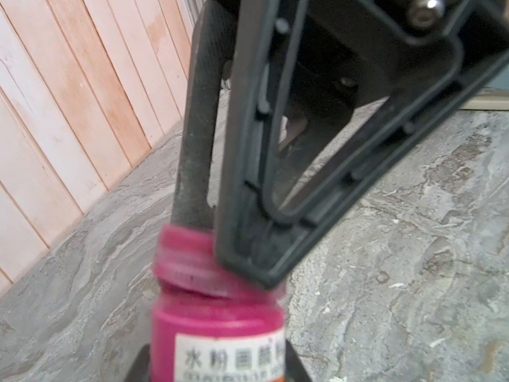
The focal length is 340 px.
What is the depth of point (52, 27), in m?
0.538
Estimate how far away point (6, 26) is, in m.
0.488
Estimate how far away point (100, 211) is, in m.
0.556
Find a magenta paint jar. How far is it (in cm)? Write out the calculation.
Location: (221, 348)
Edges: (152, 331), (284, 335)
Size in pixels = √((284 - 152)² + (335 - 331)²) = 132 px
Actual size ≈ 2.8 cm
Depth = focal length × actual size / size in pixels = 340 × 2.8 / 132 = 7.2 cm
